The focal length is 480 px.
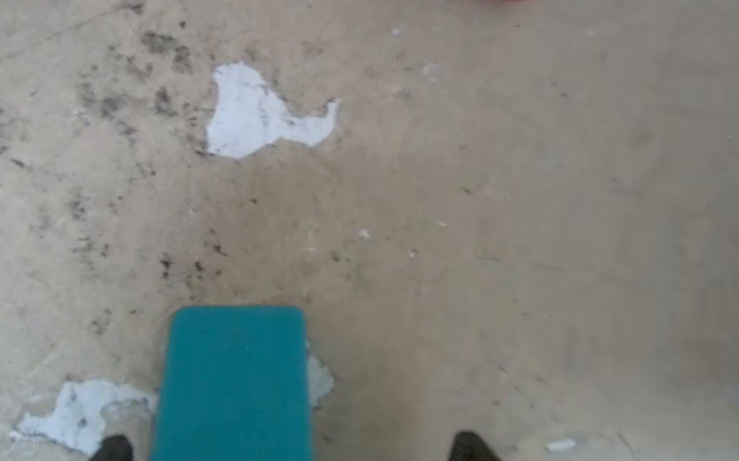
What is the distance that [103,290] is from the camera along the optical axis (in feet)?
0.333

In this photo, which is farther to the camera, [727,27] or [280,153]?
[727,27]

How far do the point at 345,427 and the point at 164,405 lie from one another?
0.146ft

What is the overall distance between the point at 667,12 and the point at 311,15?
0.089 metres

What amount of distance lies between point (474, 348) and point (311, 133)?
60 mm

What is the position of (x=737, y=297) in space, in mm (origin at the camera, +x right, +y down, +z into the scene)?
(87, 14, 136)

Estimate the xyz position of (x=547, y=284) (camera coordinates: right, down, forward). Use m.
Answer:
(0.040, 0.011, 0.125)

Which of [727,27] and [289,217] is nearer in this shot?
[289,217]

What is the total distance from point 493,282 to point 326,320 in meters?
0.040

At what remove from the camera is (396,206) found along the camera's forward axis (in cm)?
11.7

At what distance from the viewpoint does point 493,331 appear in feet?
0.402

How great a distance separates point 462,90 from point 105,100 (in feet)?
0.274

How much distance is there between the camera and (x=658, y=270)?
0.431ft

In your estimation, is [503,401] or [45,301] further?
[503,401]

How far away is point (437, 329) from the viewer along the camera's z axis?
0.392 feet

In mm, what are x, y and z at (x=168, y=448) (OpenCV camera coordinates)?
(-35, 35, 82)

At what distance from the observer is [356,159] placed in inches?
4.50

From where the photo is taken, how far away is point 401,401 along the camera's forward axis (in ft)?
0.387

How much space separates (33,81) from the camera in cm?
9.7

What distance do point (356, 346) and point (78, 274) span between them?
0.065 metres

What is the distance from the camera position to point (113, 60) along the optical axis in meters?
0.101
